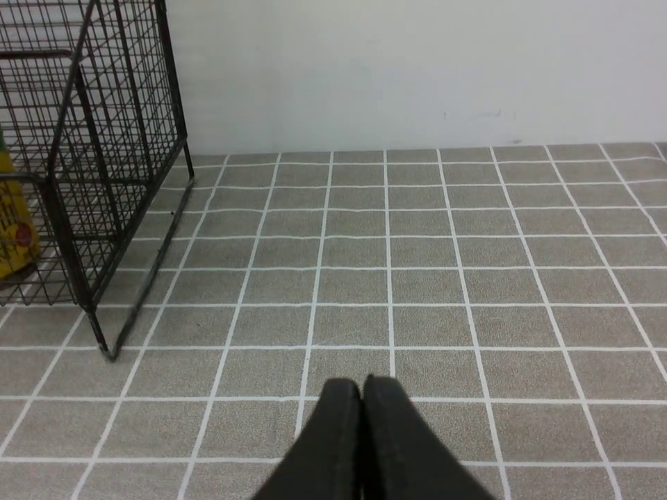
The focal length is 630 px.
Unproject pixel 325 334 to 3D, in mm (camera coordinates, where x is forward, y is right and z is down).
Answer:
(377, -5, 51)

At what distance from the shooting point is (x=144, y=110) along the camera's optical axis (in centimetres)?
52.1

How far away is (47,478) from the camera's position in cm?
29.8

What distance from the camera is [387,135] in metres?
0.586

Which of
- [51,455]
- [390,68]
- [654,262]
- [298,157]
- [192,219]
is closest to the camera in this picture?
[51,455]

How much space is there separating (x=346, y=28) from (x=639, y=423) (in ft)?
1.236

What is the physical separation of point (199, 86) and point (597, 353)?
1.297ft

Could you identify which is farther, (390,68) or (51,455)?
(390,68)

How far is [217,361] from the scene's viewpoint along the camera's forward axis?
0.361 meters

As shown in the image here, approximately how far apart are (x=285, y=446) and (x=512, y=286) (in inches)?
7.38

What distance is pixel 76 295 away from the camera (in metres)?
0.335

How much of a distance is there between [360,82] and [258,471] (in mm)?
368

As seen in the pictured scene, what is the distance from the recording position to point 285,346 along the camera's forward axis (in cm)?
36.9

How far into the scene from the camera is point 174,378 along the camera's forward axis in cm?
35.1

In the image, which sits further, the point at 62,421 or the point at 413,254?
the point at 413,254

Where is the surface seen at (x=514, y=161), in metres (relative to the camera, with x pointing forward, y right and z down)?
(0.564, 0.162, -0.079)

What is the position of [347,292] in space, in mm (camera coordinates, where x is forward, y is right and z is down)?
(412, 9, 28)

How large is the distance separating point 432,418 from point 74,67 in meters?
0.257

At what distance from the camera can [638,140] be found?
0.584m

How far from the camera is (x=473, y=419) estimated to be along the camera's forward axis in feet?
1.036

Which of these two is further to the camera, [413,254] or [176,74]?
[176,74]

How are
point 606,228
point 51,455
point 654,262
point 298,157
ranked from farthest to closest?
point 298,157, point 606,228, point 654,262, point 51,455
